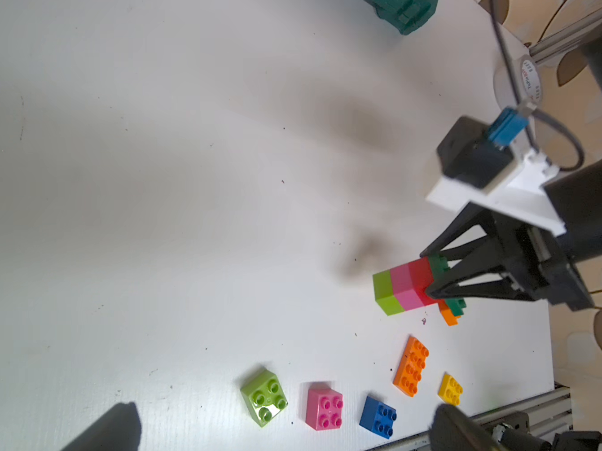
In the camera view, is neither 'the gripper is right of the small orange brick at 416,353' nor 'the small orange brick at 416,353 is left of the gripper' false? no
Would nudging the small orange brick at 416,353 a little to the left in the camera's view make the gap between the small orange brick at 416,353 and the gripper smaller or larger? smaller
